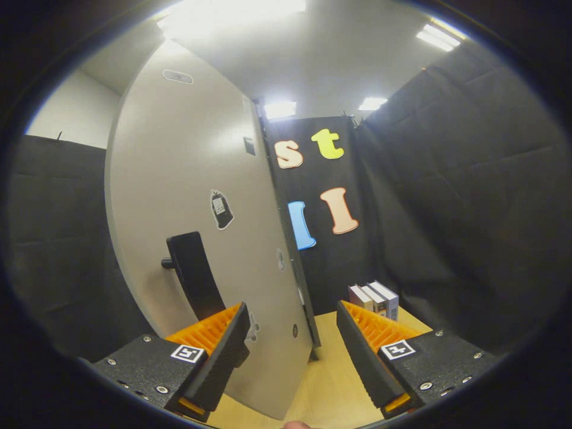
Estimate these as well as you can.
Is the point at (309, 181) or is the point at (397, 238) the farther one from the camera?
point at (309, 181)
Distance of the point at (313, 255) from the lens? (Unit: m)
1.125
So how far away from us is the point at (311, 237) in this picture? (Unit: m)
1.136
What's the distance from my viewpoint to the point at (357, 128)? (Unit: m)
1.217
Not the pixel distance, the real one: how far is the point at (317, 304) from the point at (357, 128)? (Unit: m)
1.410
